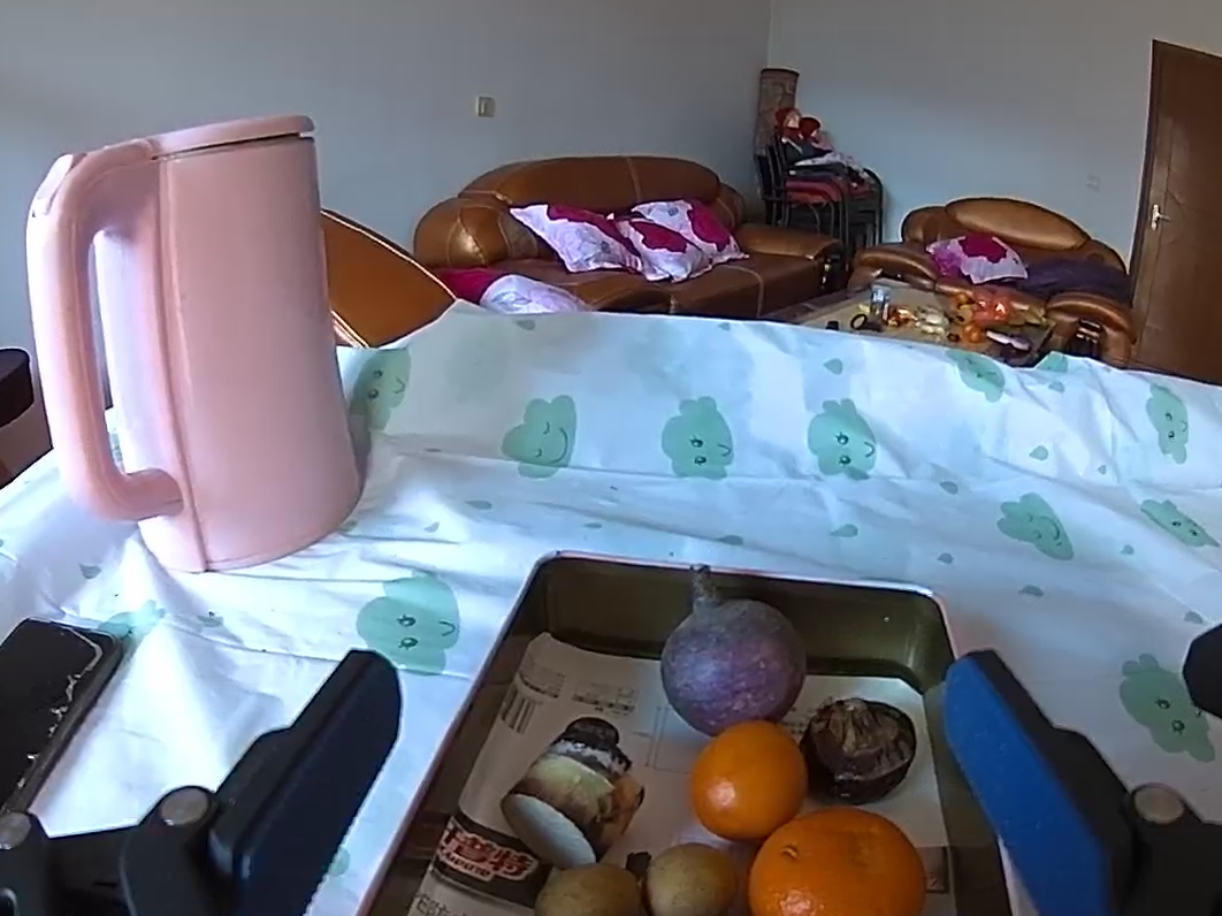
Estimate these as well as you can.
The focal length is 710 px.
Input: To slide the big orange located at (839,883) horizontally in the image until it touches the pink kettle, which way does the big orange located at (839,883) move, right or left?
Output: left
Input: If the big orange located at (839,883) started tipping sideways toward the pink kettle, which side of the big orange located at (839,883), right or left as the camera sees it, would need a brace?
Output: left
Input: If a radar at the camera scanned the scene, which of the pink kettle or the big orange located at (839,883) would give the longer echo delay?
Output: the pink kettle
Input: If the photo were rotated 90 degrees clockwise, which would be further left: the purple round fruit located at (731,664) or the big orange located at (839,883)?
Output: the big orange
